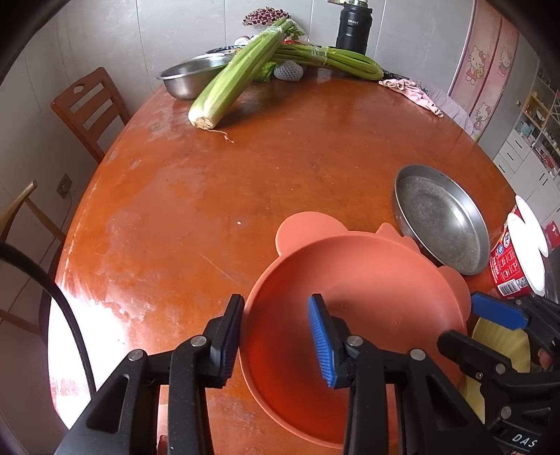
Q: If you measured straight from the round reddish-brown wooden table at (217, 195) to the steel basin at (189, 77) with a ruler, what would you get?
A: About 26.5 centimetres, straight-line.
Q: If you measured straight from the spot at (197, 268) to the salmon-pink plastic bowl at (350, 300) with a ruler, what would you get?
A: About 11.2 centimetres, straight-line.
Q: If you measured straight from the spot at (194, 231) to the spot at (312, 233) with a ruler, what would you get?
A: About 9.7 centimetres, straight-line.
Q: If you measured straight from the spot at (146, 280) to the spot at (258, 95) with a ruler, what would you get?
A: About 34.8 centimetres, straight-line.
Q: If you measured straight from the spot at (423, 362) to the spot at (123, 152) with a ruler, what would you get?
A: About 38.3 centimetres, straight-line.
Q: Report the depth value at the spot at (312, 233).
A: It's about 13.9 centimetres away.
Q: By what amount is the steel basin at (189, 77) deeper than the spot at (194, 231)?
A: Just about 8.8 centimetres.
